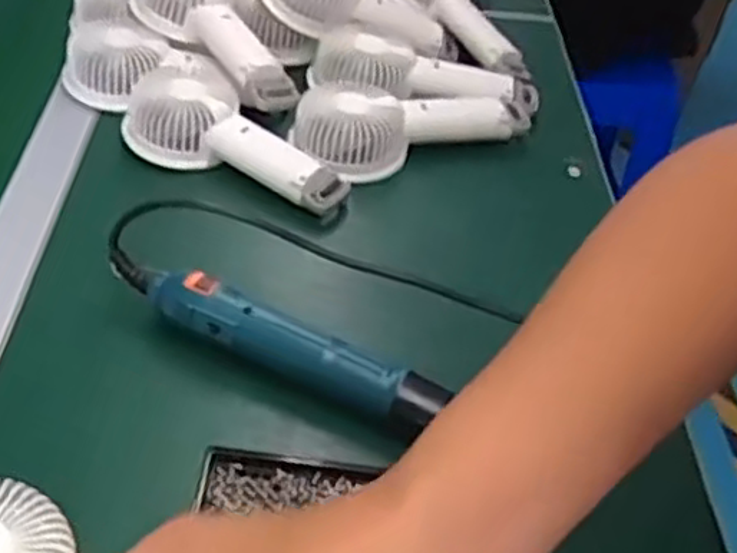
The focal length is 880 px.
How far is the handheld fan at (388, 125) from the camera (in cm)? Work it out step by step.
Endpoints: (295, 112), (513, 135)
True span: about 16.8 cm
Span in pixels = sqrt((513 - 295)^2 + (135 - 112)^2) = 219 px
Distance = focal length * true span / span in pixels = 880 * 16.8 / 219 = 67.5 cm
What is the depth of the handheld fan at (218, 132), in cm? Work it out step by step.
Endpoints: (123, 117), (351, 188)
True span: about 17.5 cm
Span in pixels = sqrt((351 - 123)^2 + (188 - 117)^2) = 239 px
Distance = focal length * true span / span in pixels = 880 * 17.5 / 239 = 64.4 cm
